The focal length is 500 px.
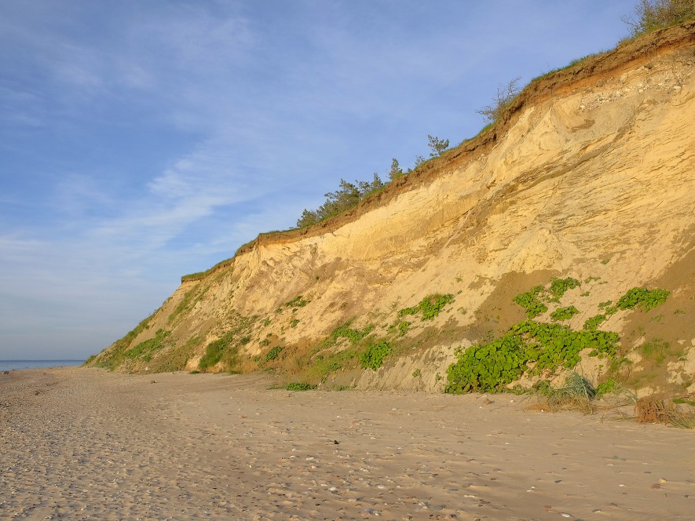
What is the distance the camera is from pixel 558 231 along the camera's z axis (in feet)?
47.9

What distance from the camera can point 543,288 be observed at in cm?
1375

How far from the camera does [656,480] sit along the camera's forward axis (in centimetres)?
480

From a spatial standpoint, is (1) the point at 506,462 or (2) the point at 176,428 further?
(2) the point at 176,428

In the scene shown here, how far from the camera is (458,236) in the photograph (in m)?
18.0

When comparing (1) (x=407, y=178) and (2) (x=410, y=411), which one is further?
(1) (x=407, y=178)

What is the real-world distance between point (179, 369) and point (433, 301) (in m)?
16.4

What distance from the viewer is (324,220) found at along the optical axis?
85.4 ft

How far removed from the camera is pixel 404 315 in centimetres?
1685

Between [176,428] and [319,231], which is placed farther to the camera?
[319,231]

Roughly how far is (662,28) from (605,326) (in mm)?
9473

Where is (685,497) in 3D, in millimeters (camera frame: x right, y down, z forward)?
(2859, 2001, 4238)

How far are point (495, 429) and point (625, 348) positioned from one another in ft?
14.0

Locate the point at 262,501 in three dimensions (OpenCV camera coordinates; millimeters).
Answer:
(-873, 2484, 5119)

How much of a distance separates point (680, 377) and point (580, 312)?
351 cm

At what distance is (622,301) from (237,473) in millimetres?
9581

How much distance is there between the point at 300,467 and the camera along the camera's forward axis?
20.9ft

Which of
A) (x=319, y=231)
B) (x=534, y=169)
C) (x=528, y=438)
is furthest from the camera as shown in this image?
(x=319, y=231)

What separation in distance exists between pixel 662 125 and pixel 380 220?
11.4 meters

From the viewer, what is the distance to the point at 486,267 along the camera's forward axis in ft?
52.3

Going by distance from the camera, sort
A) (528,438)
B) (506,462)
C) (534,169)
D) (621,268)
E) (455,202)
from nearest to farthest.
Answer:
(506,462), (528,438), (621,268), (534,169), (455,202)

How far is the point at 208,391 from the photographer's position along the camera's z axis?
1603cm

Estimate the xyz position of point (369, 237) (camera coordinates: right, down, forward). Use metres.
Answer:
(1.00, -1.06, 22.82)
